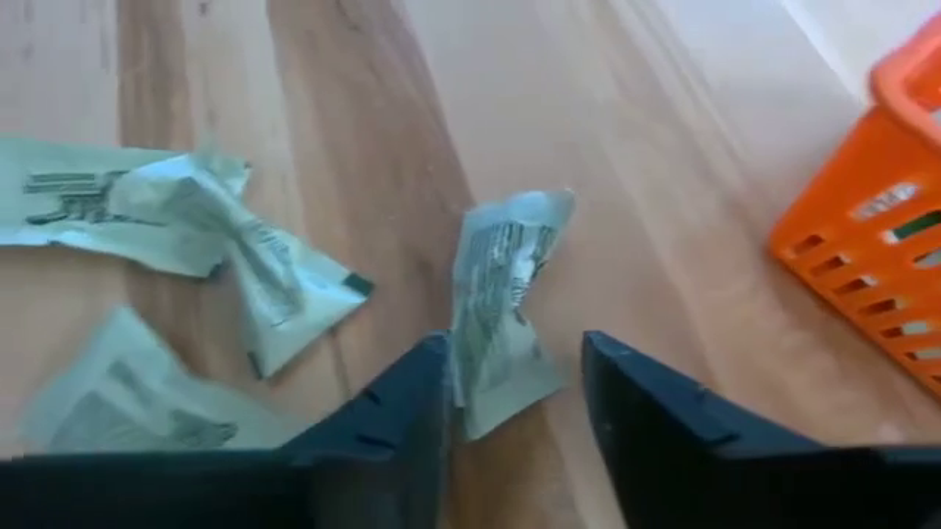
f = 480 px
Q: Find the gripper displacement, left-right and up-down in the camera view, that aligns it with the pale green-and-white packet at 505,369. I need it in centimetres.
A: left 0.4 cm, then down 0.3 cm
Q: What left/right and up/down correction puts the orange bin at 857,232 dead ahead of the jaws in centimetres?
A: right 7.2 cm, then up 2.7 cm
